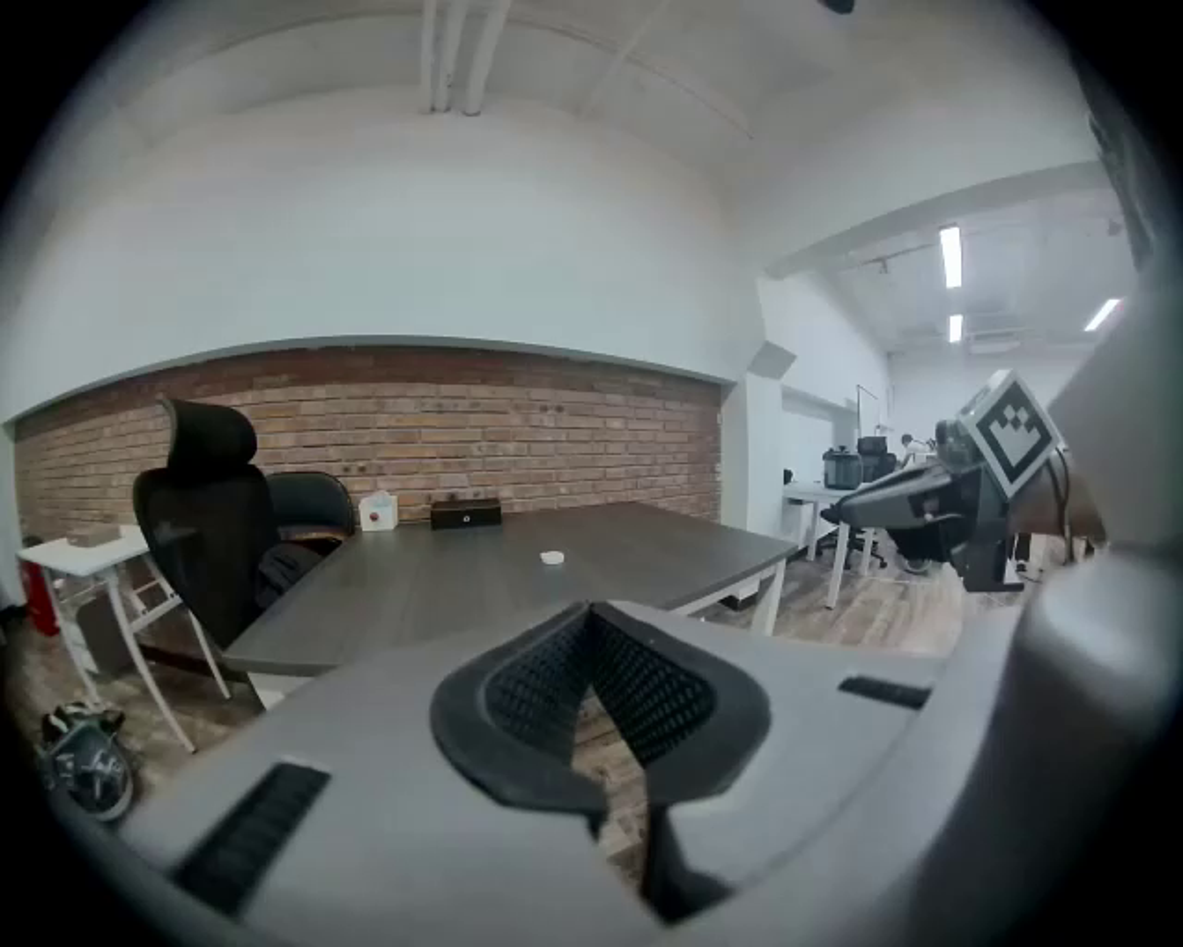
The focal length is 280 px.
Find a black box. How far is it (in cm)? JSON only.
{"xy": [466, 515], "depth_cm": 92.3}
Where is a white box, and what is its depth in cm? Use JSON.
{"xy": [379, 515], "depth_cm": 83.1}
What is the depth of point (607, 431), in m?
1.326
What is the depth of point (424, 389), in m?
0.973
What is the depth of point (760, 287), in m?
1.334
